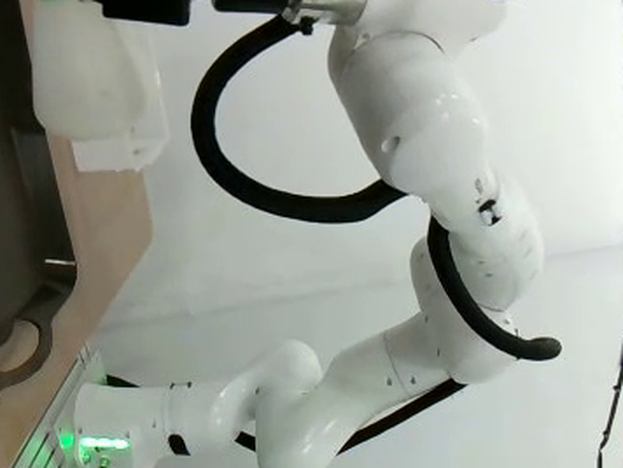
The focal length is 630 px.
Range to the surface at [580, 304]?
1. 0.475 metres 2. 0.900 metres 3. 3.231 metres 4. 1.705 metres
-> 4.
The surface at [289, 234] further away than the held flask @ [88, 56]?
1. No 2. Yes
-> 2.
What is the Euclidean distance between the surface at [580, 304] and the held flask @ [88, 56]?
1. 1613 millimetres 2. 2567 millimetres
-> 1.
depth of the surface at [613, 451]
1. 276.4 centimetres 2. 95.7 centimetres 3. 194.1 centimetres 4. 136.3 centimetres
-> 3.
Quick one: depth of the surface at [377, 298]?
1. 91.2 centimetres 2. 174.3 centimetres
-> 2.
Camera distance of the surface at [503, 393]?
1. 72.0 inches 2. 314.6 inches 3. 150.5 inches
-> 1.
